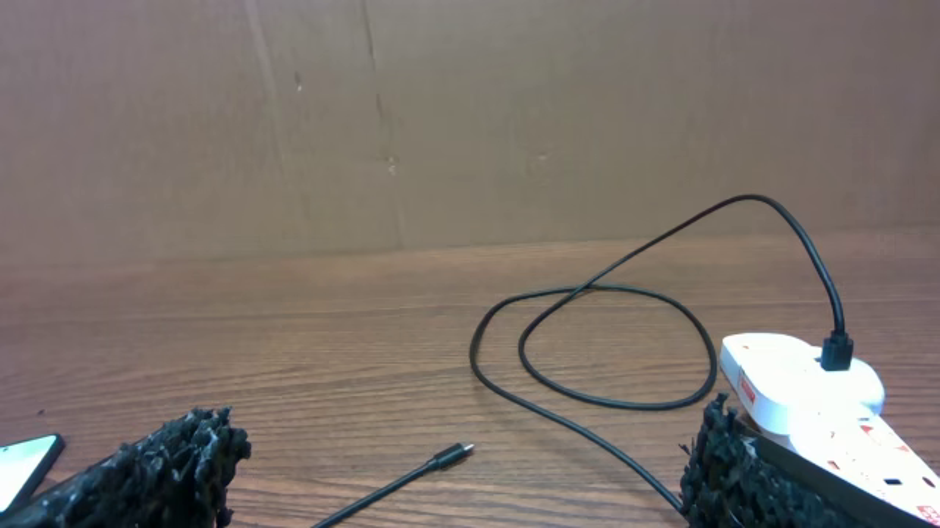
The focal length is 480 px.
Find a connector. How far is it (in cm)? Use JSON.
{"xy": [837, 345], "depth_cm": 28.0}
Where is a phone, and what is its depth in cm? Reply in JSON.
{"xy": [27, 456], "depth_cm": 35.3}
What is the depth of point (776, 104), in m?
0.541
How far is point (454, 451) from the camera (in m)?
0.323
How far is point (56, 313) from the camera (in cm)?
58.9
